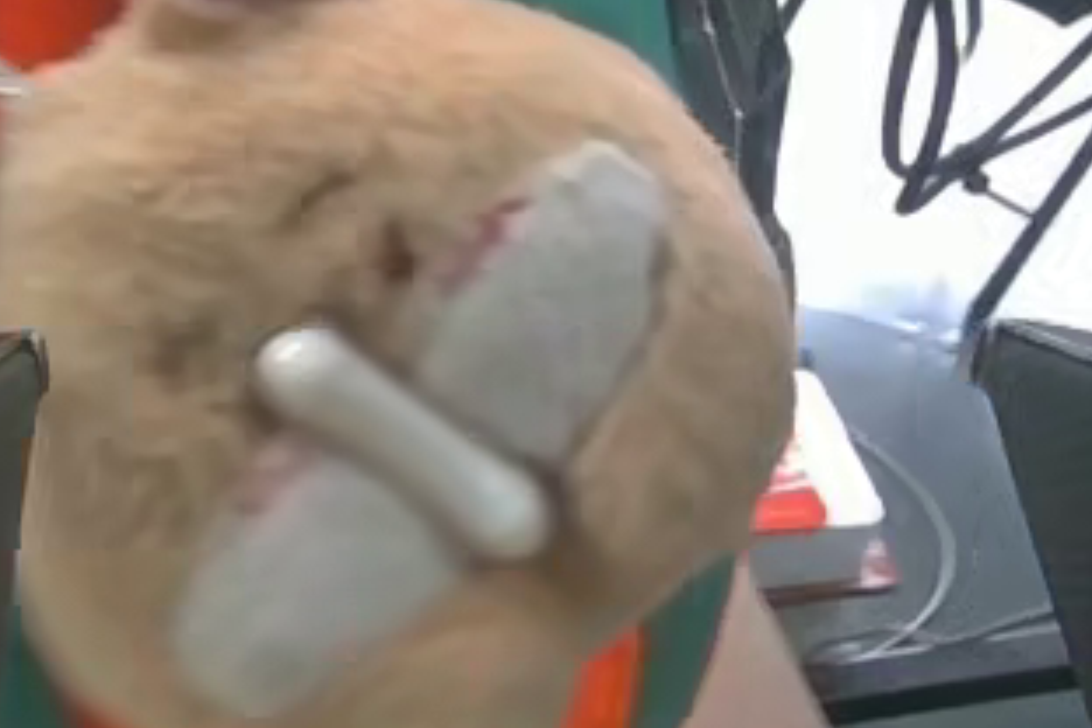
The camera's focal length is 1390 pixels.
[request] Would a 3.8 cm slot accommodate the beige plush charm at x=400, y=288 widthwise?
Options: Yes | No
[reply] No
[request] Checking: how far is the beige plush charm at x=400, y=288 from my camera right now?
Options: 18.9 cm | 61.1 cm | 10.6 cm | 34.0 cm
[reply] 10.6 cm
